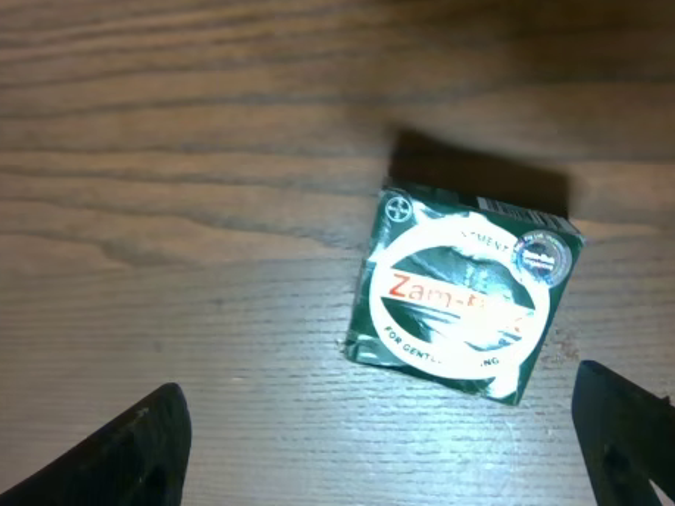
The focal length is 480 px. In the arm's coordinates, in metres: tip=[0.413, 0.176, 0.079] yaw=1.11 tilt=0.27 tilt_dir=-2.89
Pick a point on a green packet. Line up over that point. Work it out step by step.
Green packet: at (468, 265)
Going straight down, the gripper lands at: (399, 307)
Gap right in the image ≈ 0.020 m
Gap up in the image ≈ 0.016 m
Image right, in the arm's axes = (cos(yaw), sin(yaw)) = (cos(1.11), sin(1.11)) = (0.445, 0.896)
Image up, in the arm's axes = (-sin(yaw), cos(yaw)) = (-0.896, 0.445)
Move = gap right × image right + gap up × image up = 0.020 × (0.445, 0.896) + 0.016 × (-0.896, 0.445) = (-0.005, 0.025) m
Target = tip + move = (0.413, 0.176) + (-0.005, 0.025) = (0.408, 0.201) m
Distance to move = √((-0.005)² + 0.025²) = 0.025 m
Already lined up (within 0.02 m)? 0.025 ≥ 0.02, so no
